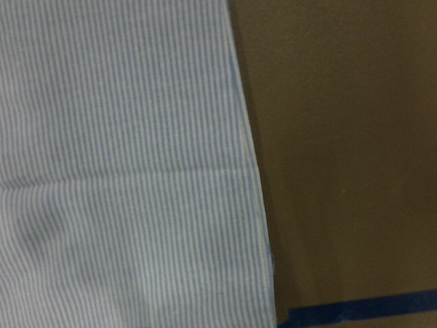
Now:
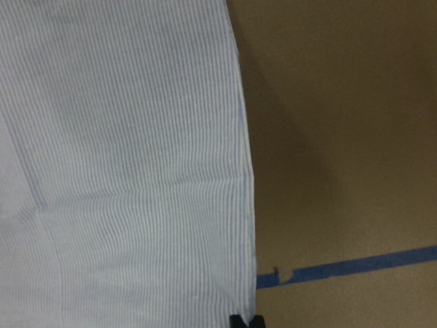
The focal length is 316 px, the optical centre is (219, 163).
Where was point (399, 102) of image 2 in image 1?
out of view
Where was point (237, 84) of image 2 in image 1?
[227, 37]
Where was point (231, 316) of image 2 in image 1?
out of view
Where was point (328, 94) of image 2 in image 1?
[353, 60]
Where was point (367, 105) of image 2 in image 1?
[405, 79]
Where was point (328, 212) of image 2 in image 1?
[343, 229]
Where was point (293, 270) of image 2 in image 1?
[290, 311]
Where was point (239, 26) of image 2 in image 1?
out of view
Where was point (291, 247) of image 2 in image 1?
[288, 277]
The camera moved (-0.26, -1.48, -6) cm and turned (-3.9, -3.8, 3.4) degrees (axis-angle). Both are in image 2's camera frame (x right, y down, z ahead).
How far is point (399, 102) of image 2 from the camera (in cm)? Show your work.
Same point in image 1: out of view, so can't triangulate
Depth ≈ 18.0 cm
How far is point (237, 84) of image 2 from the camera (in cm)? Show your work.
Same point in image 1: (227, 37)
Lens distortion: small
With the camera's turn undone = (227, 37) rotated by (3.9, 3.8, -3.4) degrees = (240, 10)
Parallax in y = 10 - 84 = -74 px
Pixels from centre = 10 - 163 = -153 px
Depth = (focal length × move down - pixels from centre × move ahead) / parallax = (316 × (-1.48) - (-153) × (-6)) / (-74) = (-467.68 - 918) / (-74) = -1385.68 / (-74) = 18.7 cm
